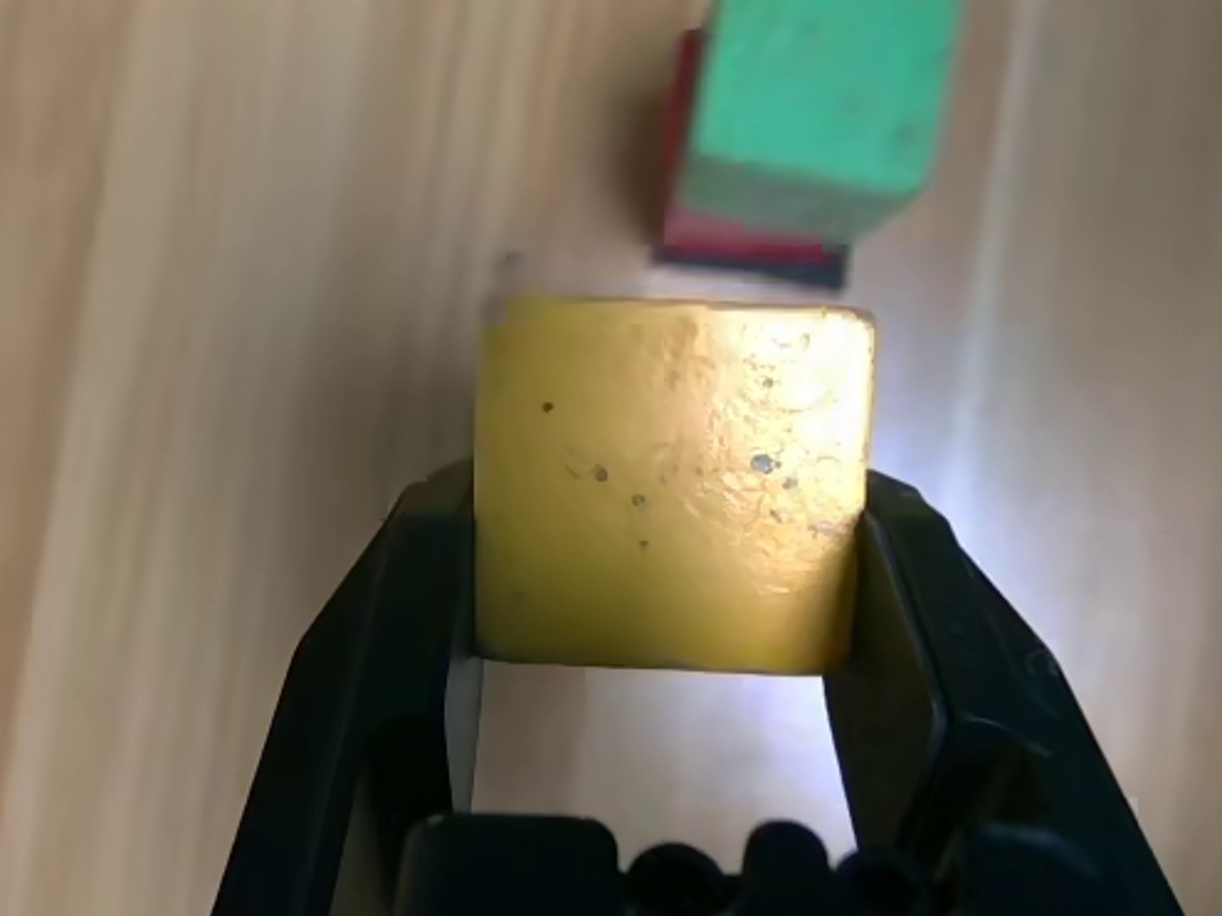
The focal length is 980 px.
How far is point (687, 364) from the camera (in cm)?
9.7
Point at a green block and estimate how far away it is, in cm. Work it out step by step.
Pixel: (835, 33)
Opposite edges: (708, 64), (942, 113)
Apparent size = √((942 − 708)² + (113 − 64)²) = 239 px
Real size ≈ 4.0 cm
Distance from the camera = focal length × real size / apparent size = 980 × 4.0 / 239 = 16.4 cm
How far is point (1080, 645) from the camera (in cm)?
23.6
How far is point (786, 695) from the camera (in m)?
0.239
